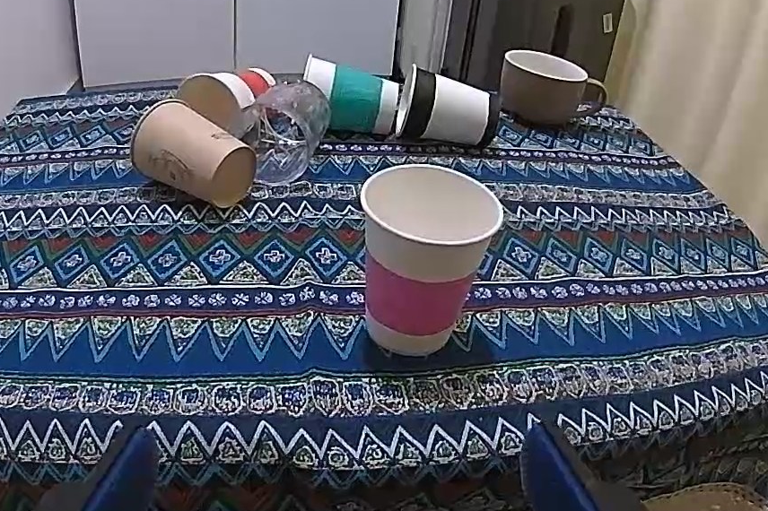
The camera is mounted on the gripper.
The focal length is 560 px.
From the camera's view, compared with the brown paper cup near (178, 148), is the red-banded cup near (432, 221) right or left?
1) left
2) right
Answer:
2
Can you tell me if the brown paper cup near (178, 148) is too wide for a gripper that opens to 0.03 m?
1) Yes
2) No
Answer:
1
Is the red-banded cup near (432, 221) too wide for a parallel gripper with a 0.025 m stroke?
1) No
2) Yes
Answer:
2
